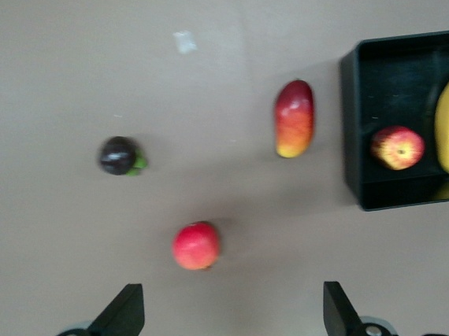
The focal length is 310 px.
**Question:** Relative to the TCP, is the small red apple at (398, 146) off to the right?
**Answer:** yep

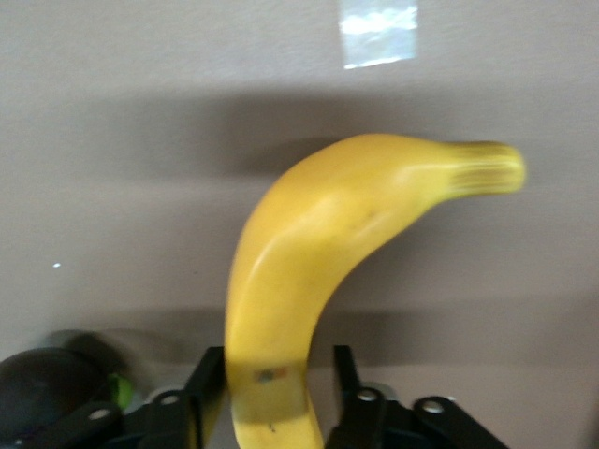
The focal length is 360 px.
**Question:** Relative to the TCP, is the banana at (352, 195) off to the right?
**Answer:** yep

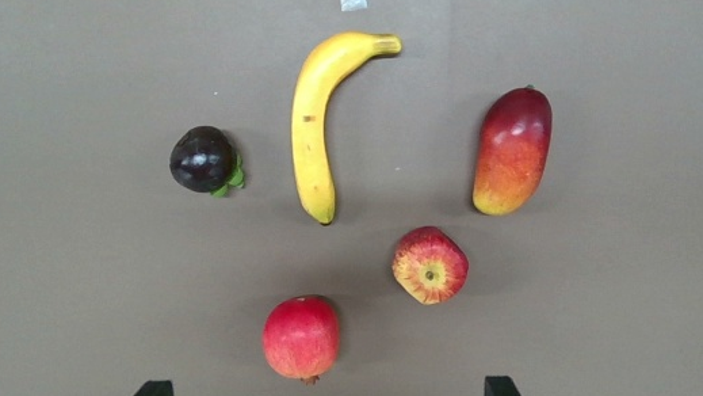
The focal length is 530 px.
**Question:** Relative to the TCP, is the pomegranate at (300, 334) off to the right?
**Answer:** nope

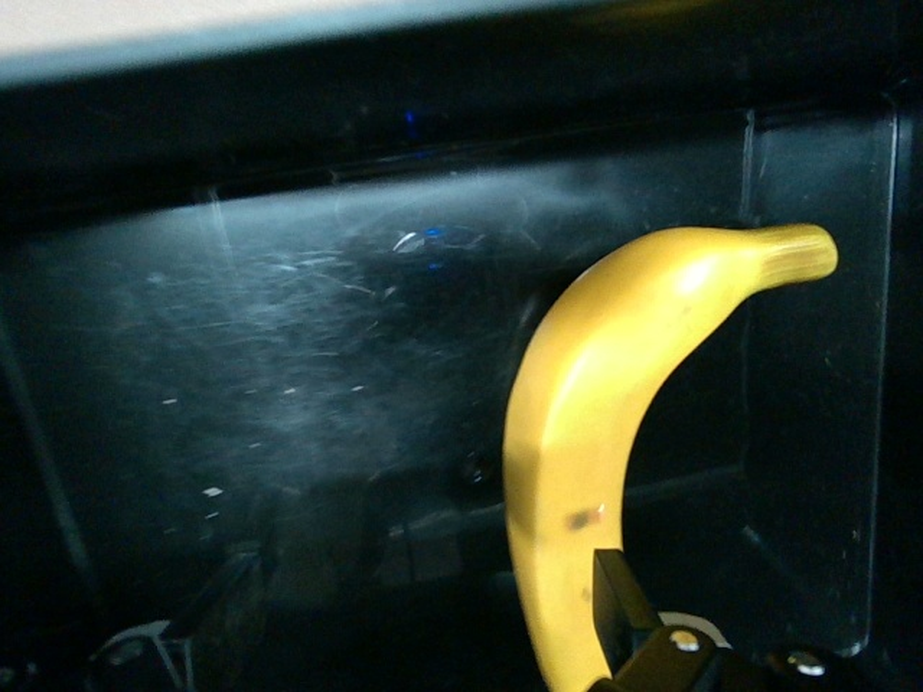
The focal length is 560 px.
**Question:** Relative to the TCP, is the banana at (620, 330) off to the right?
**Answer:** yep

